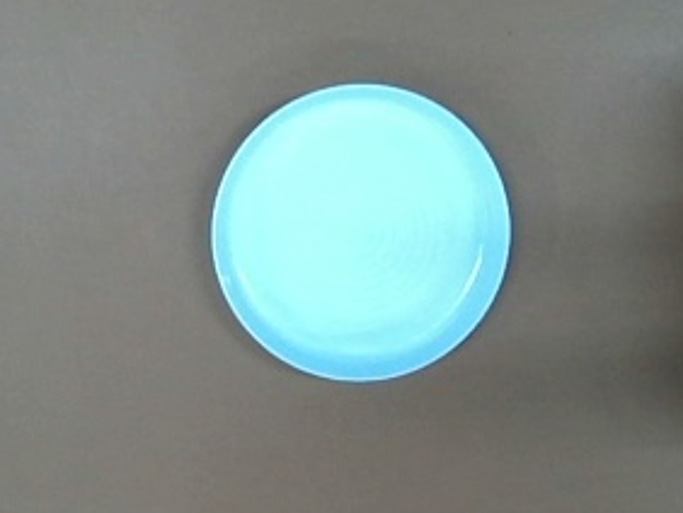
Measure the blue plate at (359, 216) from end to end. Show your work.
Real size ≈ 18.6 cm
Opposite edges: (211, 233), (509, 233)
Apparent size = 509 − 211 = 298 px
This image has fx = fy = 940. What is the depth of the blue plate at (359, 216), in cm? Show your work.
Depth = focal length × real size / apparent size = 940 × 18.6 / 298 = 58.7 cm
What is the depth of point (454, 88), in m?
0.59
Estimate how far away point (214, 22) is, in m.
0.58
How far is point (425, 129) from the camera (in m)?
0.58
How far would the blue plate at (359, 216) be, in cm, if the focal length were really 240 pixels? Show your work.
Depth = focal length × real size / apparent size = 240 × 18.6 / 298 = 15.0 cm
